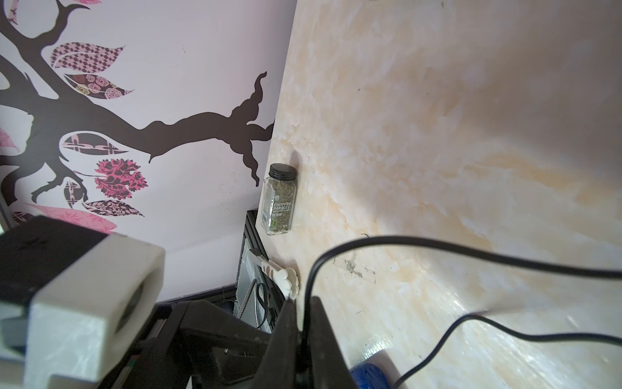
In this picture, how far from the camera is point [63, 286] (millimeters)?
62 mm or so.
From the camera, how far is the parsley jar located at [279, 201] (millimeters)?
345 mm from the camera.
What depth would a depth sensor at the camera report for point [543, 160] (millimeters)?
I'd say 120 mm.
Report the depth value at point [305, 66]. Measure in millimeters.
The depth is 328 mm.
